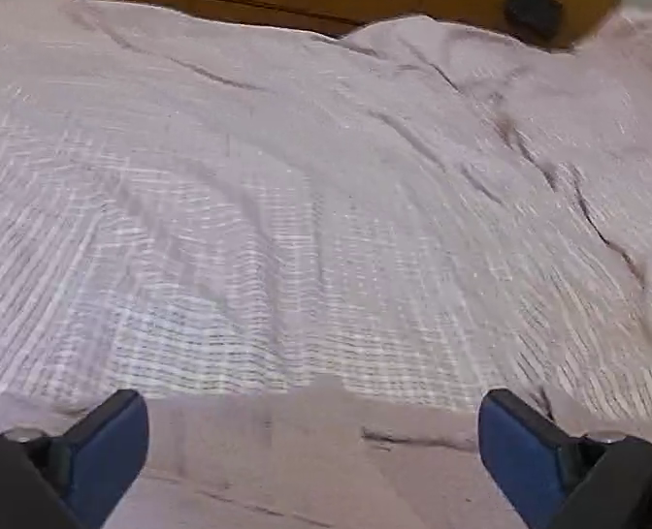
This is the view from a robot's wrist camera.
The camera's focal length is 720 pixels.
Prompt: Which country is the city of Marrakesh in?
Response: Marrakesh is in Morocco.

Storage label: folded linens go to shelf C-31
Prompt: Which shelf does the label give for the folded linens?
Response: The label gives shelf C-31 for the folded linens.

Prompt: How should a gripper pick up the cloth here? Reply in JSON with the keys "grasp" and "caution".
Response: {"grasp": "pinch a raised fold or an edge of the cloth", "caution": "lift slowly so the fabric does not snag or slip"}

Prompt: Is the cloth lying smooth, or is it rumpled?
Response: It is rumpled, with creases and wrinkles across it.

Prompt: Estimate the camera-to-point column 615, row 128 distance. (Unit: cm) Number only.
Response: 111

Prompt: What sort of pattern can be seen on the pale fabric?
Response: It has a fine woven pattern of thin, light lines that cross like a grid in places.

